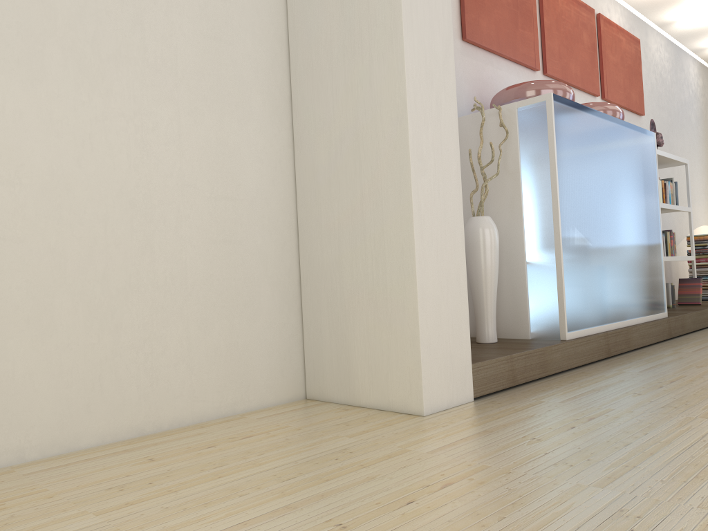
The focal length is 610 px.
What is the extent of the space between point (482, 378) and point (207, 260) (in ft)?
4.32

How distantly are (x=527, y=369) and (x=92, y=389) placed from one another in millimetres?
1985

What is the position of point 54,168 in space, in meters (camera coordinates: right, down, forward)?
(-1.07, -0.35, 2.19)

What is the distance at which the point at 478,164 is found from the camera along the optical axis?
3.80m

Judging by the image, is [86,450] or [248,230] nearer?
[86,450]

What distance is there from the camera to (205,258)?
2607 mm

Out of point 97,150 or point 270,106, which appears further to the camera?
point 270,106

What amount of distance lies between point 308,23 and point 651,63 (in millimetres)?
5222

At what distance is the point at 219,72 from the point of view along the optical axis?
8.88ft

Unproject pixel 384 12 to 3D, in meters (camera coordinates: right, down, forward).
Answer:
(0.13, -1.06, 2.56)

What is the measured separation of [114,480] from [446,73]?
2.05 meters

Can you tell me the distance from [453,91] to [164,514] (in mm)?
2045

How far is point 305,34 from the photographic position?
291 centimetres

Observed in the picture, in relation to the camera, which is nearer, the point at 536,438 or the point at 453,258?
the point at 536,438

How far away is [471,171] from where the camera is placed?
151 inches

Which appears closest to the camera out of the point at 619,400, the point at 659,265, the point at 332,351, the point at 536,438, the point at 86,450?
the point at 536,438

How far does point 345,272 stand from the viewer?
2.75 m

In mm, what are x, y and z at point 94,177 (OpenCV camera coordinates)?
(-969, -329, 2288)

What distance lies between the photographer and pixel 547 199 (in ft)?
11.4

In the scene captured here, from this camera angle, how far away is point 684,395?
2596mm

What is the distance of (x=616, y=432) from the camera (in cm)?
206

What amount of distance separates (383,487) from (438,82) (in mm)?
1727

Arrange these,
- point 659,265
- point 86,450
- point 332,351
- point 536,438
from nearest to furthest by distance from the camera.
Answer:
point 536,438 → point 86,450 → point 332,351 → point 659,265
